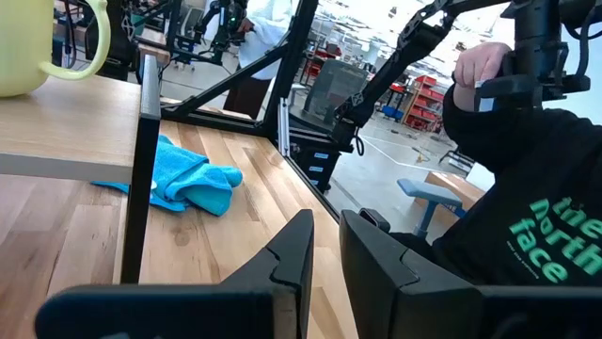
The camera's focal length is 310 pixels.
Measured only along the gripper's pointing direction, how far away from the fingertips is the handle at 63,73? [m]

0.113 m more.

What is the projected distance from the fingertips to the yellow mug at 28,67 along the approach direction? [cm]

Still 9.9 cm.

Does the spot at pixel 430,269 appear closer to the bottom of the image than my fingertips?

Yes.

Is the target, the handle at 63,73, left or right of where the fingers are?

Left, as far as I can tell.

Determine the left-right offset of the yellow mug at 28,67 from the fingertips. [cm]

Looks like 17.9 cm left.

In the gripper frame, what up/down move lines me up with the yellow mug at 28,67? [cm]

Go 5.3 cm up.

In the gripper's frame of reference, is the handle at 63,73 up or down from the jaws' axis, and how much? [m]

It's 0.049 m up in the gripper's frame.

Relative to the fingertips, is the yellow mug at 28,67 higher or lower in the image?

In the image, the yellow mug at 28,67 appears higher than the fingertips.

